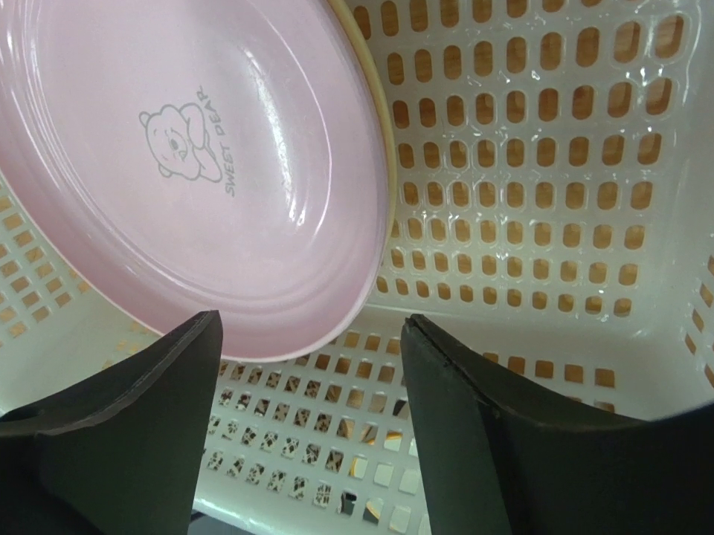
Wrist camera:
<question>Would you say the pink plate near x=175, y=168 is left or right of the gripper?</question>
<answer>left</answer>
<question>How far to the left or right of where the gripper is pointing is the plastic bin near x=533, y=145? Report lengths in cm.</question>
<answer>7.4 right</answer>
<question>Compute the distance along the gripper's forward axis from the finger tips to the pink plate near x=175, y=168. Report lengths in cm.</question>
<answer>8.6</answer>
